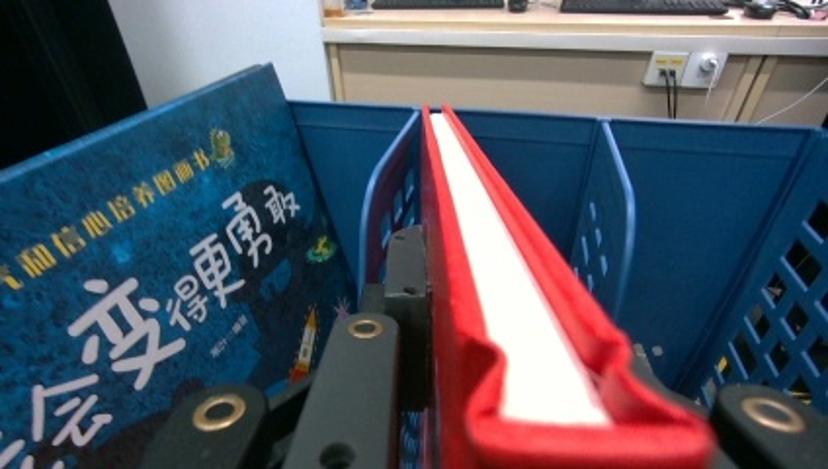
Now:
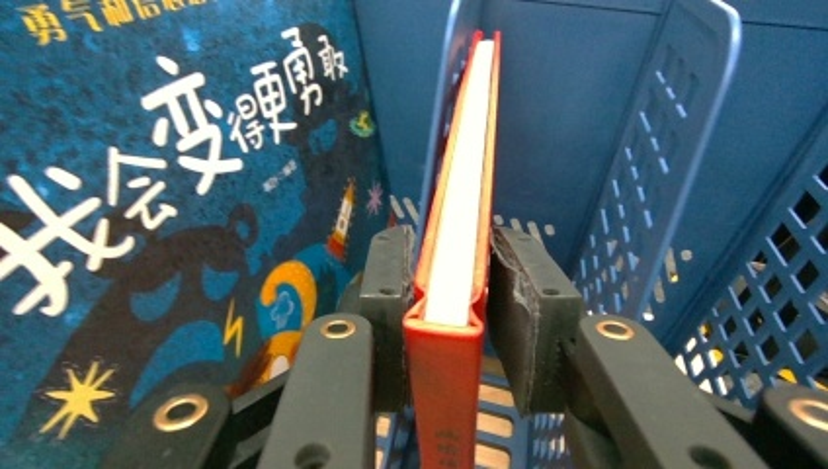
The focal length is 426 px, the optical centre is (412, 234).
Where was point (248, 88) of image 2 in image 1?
[188, 270]
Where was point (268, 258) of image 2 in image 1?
hidden
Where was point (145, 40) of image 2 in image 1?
[70, 273]
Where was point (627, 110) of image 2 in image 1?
[573, 231]
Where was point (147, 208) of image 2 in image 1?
[77, 426]
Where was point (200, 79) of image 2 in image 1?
[133, 283]
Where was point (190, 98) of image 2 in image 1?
[123, 306]
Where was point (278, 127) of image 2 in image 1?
[224, 292]
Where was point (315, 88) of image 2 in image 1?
[264, 239]
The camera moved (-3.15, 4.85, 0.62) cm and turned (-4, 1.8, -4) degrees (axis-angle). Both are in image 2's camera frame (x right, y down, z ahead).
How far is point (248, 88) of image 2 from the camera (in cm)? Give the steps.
In image 1: (188, 270)
Lens distortion: small
Without the rotation = (188, 270) rotated by (4, -1.8, 4) degrees = (170, 224)
Disparity in y = 224 - 88 = 136 px
Pixels from centre = 224 - 234 = -10 px
Depth = (focal length * move down - pixels from centre * move ahead) / disparity = (426 * 4.85 - (-10) * 0.62) / 136 = (2066.1 - (-6.2)) / 136 = 2072.3 / 136 = 15.2 cm
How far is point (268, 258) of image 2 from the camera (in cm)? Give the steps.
In image 1: hidden, so can't triangulate
Depth by eye ≈ 17.0 cm
